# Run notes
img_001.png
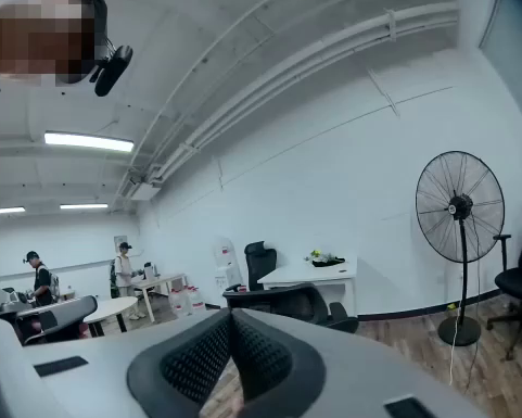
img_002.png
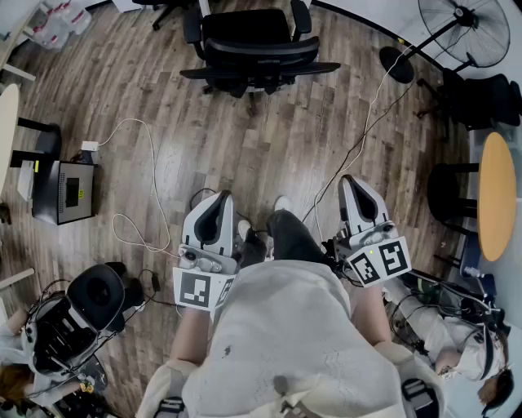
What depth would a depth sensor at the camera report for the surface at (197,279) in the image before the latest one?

About 3.2 m.

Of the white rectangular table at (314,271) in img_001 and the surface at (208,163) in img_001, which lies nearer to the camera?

The white rectangular table at (314,271) in img_001.

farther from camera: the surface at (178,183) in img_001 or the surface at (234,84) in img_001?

The surface at (178,183) in img_001.

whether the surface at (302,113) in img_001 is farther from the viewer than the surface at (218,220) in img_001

No.

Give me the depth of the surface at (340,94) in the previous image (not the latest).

About 1.9 m.

